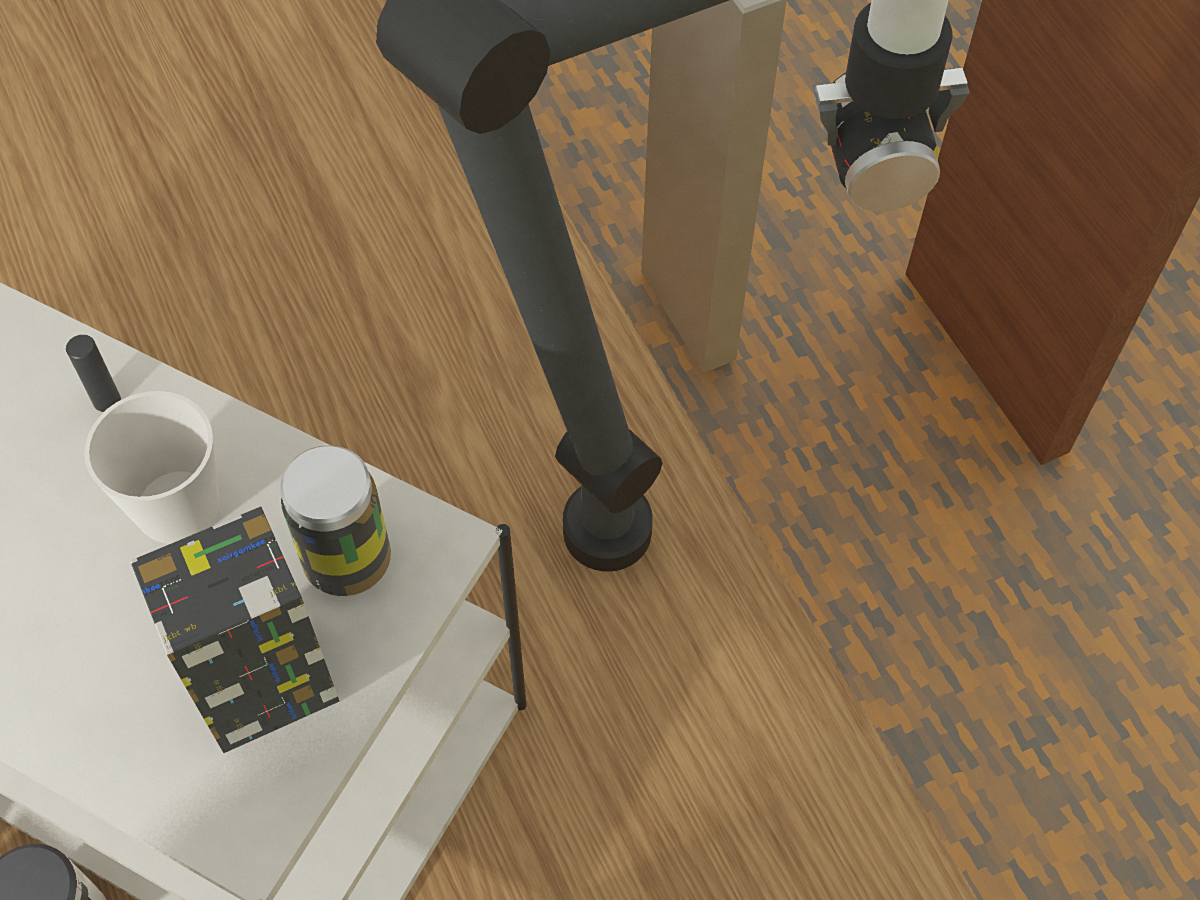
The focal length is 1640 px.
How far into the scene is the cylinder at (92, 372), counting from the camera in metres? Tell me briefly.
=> Approximately 1.15 metres.
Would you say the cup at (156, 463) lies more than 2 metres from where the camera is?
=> No.
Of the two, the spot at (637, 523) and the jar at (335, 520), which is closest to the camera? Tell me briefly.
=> The closer one is the jar at (335, 520).
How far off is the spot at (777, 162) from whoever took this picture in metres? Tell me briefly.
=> Estimated at 2.86 metres.
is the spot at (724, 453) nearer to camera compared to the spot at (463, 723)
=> No.
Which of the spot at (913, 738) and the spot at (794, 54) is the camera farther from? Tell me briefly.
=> Probably the spot at (794, 54).
